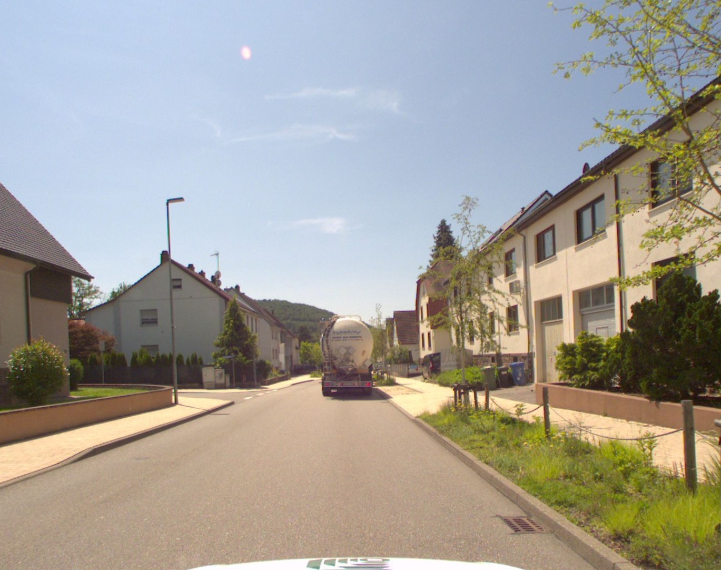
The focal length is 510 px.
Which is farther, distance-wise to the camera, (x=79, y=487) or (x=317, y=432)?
(x=317, y=432)

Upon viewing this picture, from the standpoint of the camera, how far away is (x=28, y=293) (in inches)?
657

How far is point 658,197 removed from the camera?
13.6ft

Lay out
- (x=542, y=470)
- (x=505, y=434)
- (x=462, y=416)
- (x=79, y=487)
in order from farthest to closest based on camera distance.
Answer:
1. (x=462, y=416)
2. (x=505, y=434)
3. (x=79, y=487)
4. (x=542, y=470)

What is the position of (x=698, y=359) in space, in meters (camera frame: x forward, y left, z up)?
(9.52, -6.18, -1.39)

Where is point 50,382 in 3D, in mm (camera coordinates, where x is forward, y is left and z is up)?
(13061, 8285, -2580)

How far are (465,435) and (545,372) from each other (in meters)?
14.9

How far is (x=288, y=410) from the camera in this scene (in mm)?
17420

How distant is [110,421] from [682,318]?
46.0 ft

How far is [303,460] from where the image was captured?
26.3ft

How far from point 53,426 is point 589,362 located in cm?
1364

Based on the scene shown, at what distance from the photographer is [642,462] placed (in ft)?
20.0

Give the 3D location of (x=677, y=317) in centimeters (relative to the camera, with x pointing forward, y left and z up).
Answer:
(1000, -601, -66)

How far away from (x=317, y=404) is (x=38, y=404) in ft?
33.2

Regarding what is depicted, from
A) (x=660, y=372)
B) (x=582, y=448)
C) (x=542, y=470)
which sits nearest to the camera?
(x=542, y=470)

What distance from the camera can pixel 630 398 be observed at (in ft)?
34.4

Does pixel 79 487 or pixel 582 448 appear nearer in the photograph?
pixel 79 487

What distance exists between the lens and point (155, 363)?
33.6 metres

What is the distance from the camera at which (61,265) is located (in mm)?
18308

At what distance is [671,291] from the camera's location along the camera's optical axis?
10088 mm

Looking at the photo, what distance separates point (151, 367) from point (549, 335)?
25.1 meters

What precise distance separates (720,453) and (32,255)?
18.9 m

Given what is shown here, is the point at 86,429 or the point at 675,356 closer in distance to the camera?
the point at 675,356
